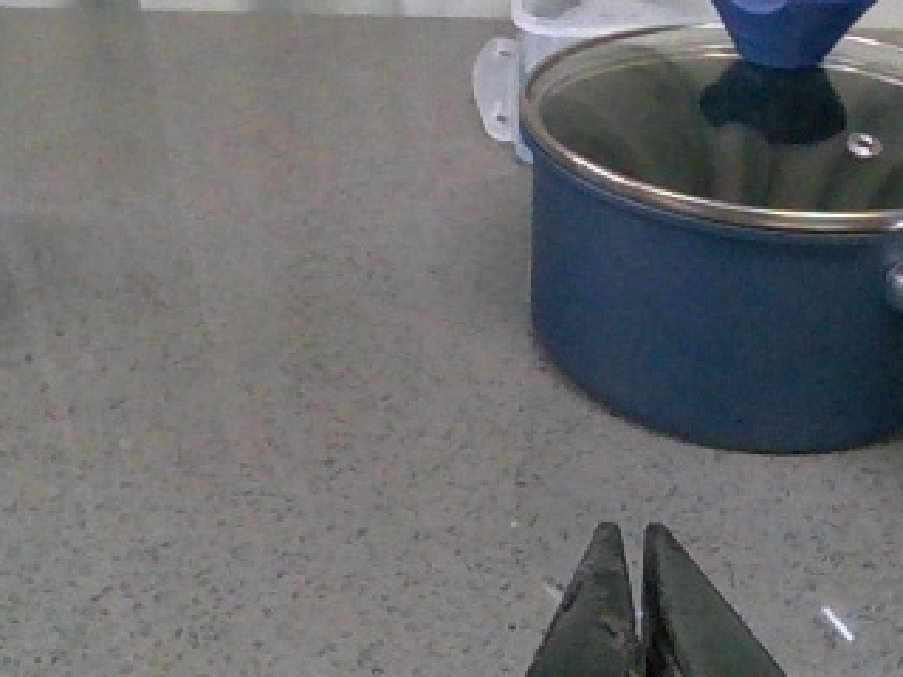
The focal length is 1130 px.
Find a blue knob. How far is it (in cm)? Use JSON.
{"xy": [785, 12], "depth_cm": 34.2}
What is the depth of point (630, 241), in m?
0.337
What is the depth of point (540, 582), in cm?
31.4
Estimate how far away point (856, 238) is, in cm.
31.4
